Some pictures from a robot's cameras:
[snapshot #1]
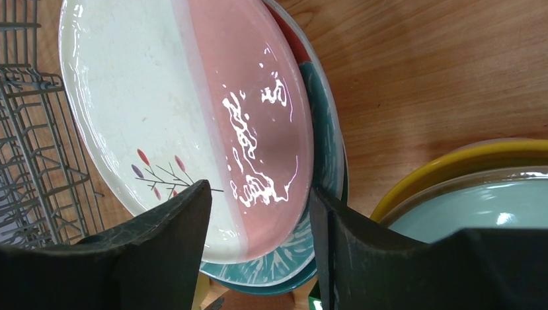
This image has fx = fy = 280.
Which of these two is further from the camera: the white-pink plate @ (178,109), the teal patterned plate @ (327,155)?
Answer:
the white-pink plate
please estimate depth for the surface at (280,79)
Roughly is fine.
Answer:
approximately 0.12 metres
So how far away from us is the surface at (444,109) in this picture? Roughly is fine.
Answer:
approximately 0.17 metres
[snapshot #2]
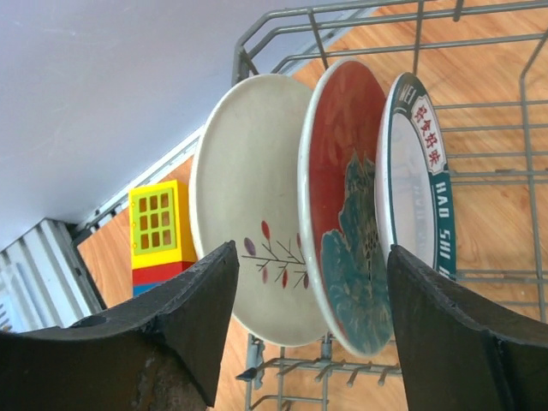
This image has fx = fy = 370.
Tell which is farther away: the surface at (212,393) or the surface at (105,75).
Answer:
the surface at (105,75)
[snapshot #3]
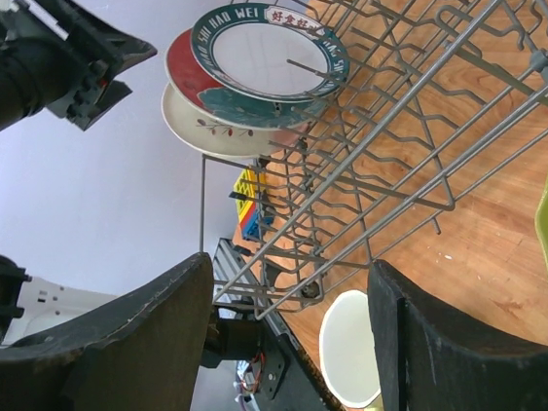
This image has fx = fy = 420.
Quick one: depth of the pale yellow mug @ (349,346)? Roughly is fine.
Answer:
approximately 0.33 metres
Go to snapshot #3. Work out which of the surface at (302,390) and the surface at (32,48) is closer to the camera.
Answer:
the surface at (32,48)
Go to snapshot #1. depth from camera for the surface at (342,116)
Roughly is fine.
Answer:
approximately 0.20 metres
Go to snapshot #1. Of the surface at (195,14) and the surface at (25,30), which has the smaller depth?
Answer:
the surface at (195,14)
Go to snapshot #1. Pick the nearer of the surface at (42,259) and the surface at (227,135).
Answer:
the surface at (42,259)
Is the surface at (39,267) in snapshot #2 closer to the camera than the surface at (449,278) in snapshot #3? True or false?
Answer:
false
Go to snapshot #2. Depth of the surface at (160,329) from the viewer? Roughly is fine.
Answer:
approximately 0.08 metres
